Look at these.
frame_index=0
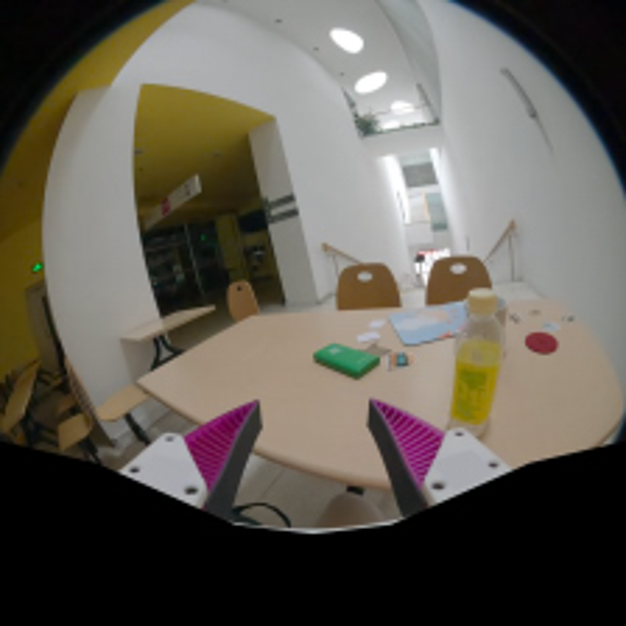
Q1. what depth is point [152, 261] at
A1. 6.56 m

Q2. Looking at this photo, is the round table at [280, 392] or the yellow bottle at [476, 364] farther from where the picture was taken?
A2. the round table

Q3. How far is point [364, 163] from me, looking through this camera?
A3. 5.93 m

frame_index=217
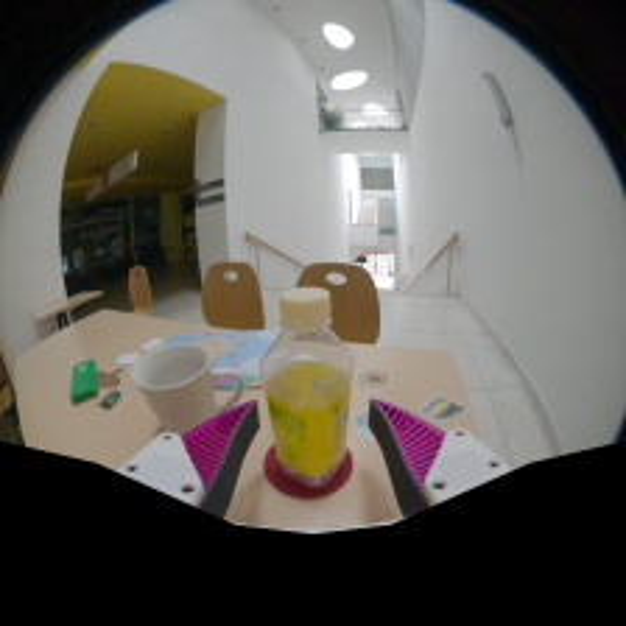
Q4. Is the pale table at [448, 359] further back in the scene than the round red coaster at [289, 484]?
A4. yes

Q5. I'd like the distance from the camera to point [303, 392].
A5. 0.14 m

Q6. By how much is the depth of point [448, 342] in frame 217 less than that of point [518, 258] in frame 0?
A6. 0.61 m

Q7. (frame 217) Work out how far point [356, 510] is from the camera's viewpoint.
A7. 0.16 m

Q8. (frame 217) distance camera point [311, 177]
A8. 5.49 m

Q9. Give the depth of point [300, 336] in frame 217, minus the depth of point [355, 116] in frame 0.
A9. -5.89 m

